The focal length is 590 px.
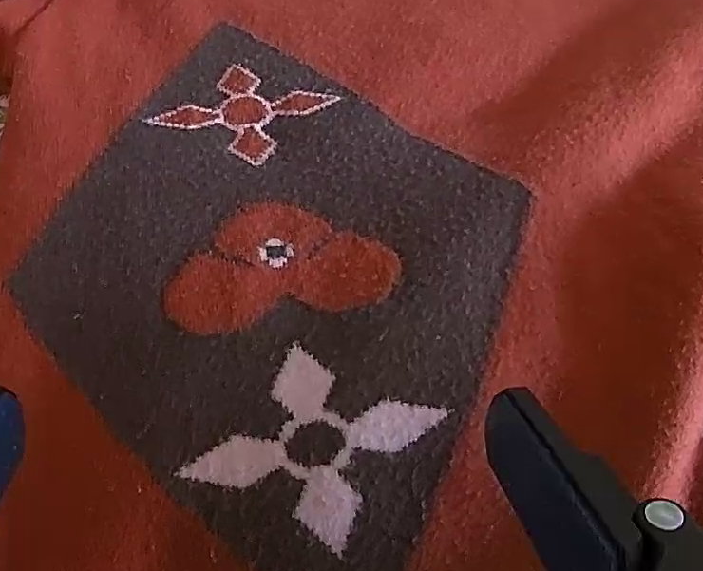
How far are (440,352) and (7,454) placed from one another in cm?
11.5

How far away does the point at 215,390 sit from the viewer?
15.6cm

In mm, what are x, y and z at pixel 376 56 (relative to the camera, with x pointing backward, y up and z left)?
(-241, 98, -13)

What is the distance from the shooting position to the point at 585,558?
0.255ft

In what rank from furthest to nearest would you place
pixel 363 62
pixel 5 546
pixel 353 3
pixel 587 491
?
pixel 353 3 > pixel 363 62 > pixel 5 546 > pixel 587 491

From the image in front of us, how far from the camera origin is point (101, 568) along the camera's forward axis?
130 millimetres

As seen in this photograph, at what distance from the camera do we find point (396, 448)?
15.2 centimetres

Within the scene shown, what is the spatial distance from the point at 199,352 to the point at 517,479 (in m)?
0.10

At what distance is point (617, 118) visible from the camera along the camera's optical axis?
0.22 m

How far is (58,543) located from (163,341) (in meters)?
0.07

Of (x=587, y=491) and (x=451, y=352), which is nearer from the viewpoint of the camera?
(x=587, y=491)

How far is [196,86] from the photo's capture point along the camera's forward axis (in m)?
0.22

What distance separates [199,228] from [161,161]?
3.4 cm

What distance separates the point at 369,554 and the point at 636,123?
19.5cm

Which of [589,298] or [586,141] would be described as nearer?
[589,298]

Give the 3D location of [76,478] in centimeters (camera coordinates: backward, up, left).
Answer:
(-13.9, -5.4, 7.1)

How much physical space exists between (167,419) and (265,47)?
166 millimetres

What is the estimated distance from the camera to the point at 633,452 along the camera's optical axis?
0.15 m

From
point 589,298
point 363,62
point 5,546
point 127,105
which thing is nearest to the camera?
point 5,546

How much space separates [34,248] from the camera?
0.559 ft

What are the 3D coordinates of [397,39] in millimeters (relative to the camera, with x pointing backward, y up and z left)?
(-249, 110, -24)

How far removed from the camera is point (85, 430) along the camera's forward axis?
0.14m

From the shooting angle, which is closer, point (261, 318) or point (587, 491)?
point (587, 491)
